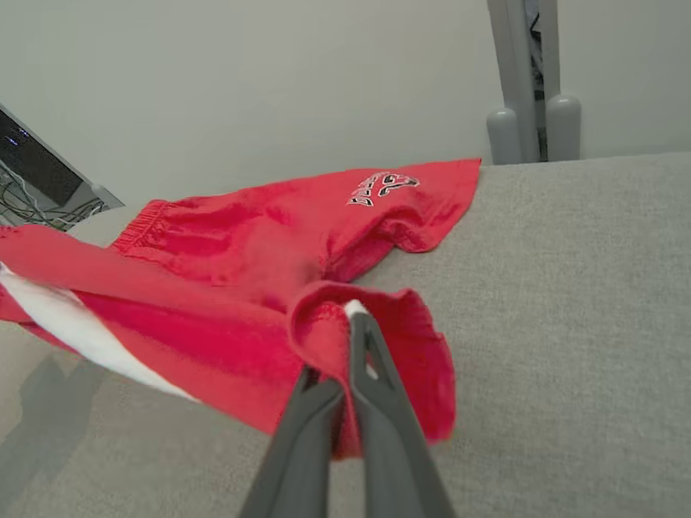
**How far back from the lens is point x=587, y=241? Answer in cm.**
Looks like 23.7 cm.

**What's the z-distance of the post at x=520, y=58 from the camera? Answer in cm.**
50.1 cm from the camera.

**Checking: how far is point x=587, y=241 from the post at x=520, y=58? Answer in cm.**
I'd say 35.4 cm.

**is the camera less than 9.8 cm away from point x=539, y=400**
Nope

